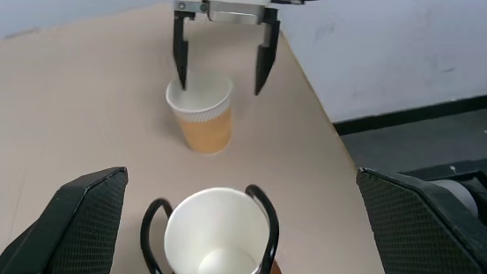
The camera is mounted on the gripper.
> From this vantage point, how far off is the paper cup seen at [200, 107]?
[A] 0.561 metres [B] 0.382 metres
B
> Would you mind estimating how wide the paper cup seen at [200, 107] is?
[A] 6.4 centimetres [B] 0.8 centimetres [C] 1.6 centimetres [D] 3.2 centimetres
A
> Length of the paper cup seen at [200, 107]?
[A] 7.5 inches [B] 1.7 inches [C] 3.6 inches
C
